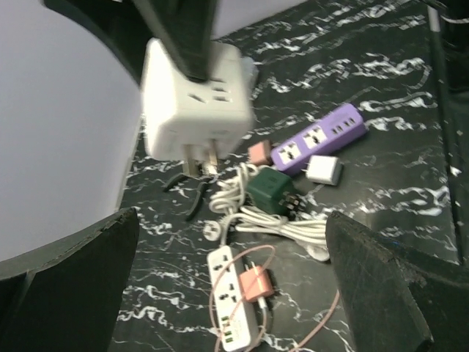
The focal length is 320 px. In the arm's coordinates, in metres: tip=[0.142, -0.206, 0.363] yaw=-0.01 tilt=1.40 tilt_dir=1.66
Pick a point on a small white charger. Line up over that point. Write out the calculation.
Small white charger: pixel (199, 119)
Where the gripper would land: (370, 302)
Gap right in the picture ~ -0.013 m
Gap up in the picture ~ 0.054 m
Picture right, in the arm's axes = (cos(yaw), sin(yaw)) = (cos(-0.01), sin(-0.01)) = (1.000, -0.010)
Picture up, in the arm's axes = (-sin(yaw), cos(yaw)) = (0.010, 1.000)
Move = gap right * picture right + gap up * picture up = -0.013 * (1.000, -0.010) + 0.054 * (0.010, 1.000) = (-0.012, 0.054) m
Goal = tip + move = (0.142, -0.206) + (-0.012, 0.054) = (0.130, -0.152) m
Length of the move = sqrt((-0.012)**2 + 0.054**2) = 0.055 m
Lined up already (within 0.02 m)? 0.055 >= 0.02, so no
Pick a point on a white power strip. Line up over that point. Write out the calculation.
White power strip: pixel (238, 328)
Where the gripper would land: (370, 302)
Gap right in the picture ~ -0.187 m
Gap up in the picture ~ -0.027 m
Picture right, in the arm's axes = (cos(yaw), sin(yaw)) = (cos(-0.01), sin(-0.01)) = (1.000, -0.010)
Picture up, in the arm's axes = (-sin(yaw), cos(yaw)) = (0.010, 1.000)
Move = gap right * picture right + gap up * picture up = -0.187 * (1.000, -0.010) + (-0.027) * (0.010, 1.000) = (-0.187, -0.025) m
Goal = tip + move = (0.142, -0.206) + (-0.187, -0.025) = (-0.045, -0.231) m
Length of the move = sqrt((-0.187)**2 + (-0.025)**2) = 0.189 m
Lined up already (within 0.02 m)? 0.189 >= 0.02, so no
